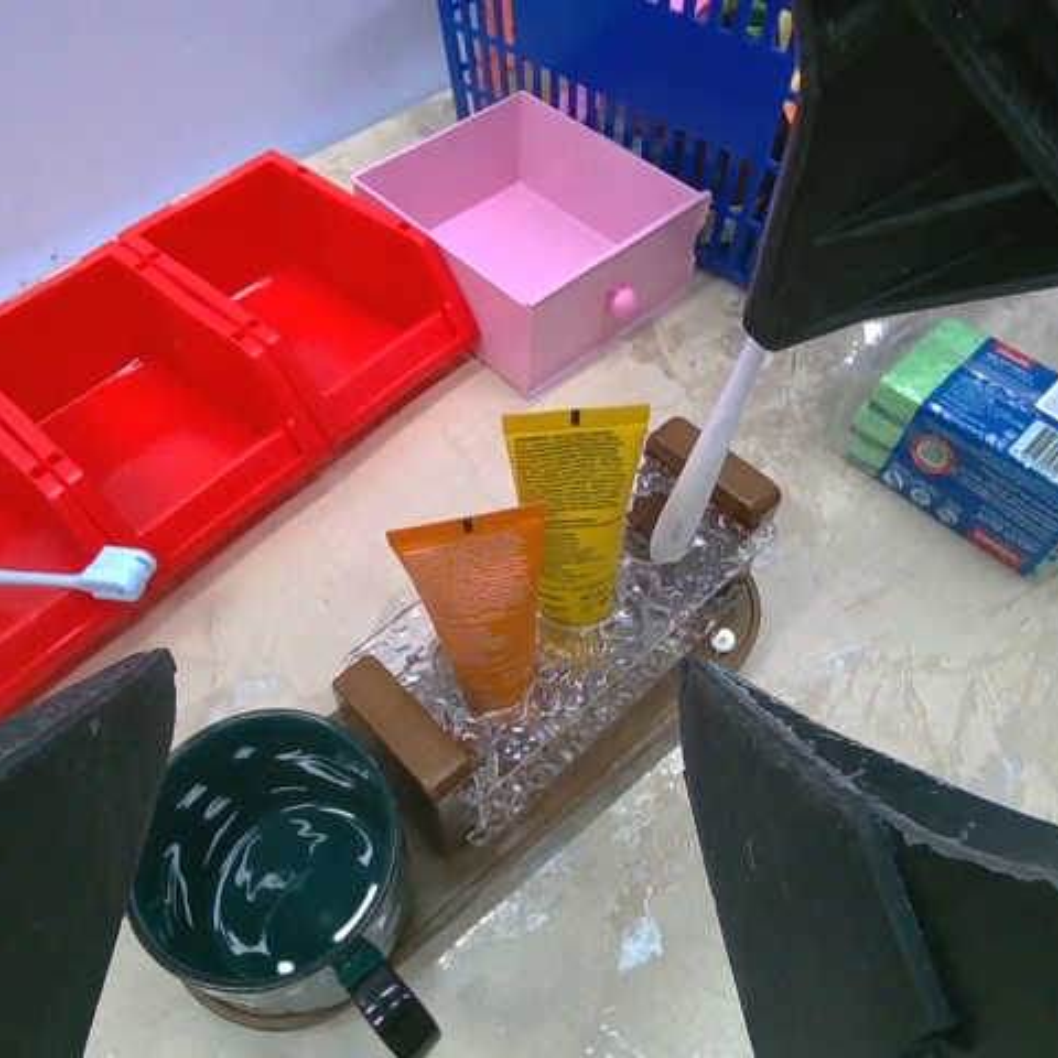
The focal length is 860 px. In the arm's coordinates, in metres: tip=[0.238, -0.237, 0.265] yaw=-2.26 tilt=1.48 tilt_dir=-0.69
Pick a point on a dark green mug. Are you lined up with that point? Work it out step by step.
Dark green mug: pixel (263, 862)
Spot straight below the gripper: (477, 958)
Gap right in the image ≈ -0.080 m
Gap up in the image ≈ 0.026 m
Image right, in the arm's axes = (cos(yaw), sin(yaw)) = (cos(-2.26), sin(-2.26)) = (-0.636, -0.772)
Image up, in the arm's axes = (-sin(yaw), cos(yaw)) = (0.772, -0.636)
Move = gap right × image right + gap up × image up = -0.080 × (-0.636, -0.772) + 0.026 × (0.772, -0.636) = (0.071, 0.045) m
New position = tip + move = (0.238, -0.237) + (0.071, 0.045) = (0.309, -0.192) m
Distance to move = √(0.071² + 0.045²) = 0.084 m
Lined up (within 0.02 m)? 0.084 ≥ 0.02, so no
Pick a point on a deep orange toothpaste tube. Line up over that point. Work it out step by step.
Deep orange toothpaste tube: pixel (474, 607)
Spot straight below the gripper: (477, 958)
Gap right in the image ≈ 0.006 m
Gap up in the image ≈ 0.075 m
Image right, in the arm's axes = (cos(yaw), sin(yaw)) = (cos(-2.26), sin(-2.26)) = (-0.636, -0.772)
Image up, in the arm's axes = (-sin(yaw), cos(yaw)) = (0.772, -0.636)
Move = gap right × image right + gap up × image up = 0.006 × (-0.636, -0.772) + 0.075 × (0.772, -0.636) = (0.054, -0.052) m
New position = tip + move = (0.238, -0.237) + (0.054, -0.052) = (0.292, -0.289) m
Distance to move = √(0.054² + (-0.052)²) = 0.075 m
Lined up already (within 0.02 m)? 0.075 ≥ 0.02, so no
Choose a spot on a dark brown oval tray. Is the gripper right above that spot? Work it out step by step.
Dark brown oval tray: pixel (600, 759)
Spot straight below the gripper: (477, 958)
Gap right in the image ≈ 0.054 m
Gap up in the image ≈ 0.070 m
Image right, in the arm's axes = (cos(yaw), sin(yaw)) = (cos(-2.26), sin(-2.26)) = (-0.636, -0.772)
Image up, in the arm's axes = (-sin(yaw), cos(yaw)) = (0.772, -0.636)
Move = gap right × image right + gap up × image up = 0.054 × (-0.636, -0.772) + 0.070 × (0.772, -0.636) = (0.020, -0.086) m
New position = tip + move = (0.238, -0.237) + (0.020, -0.086) = (0.258, -0.323) m
Distance to move = √(0.020² + (-0.086)²) = 0.088 m
Lined up (within 0.02 m)? 0.088 ≥ 0.02, so no
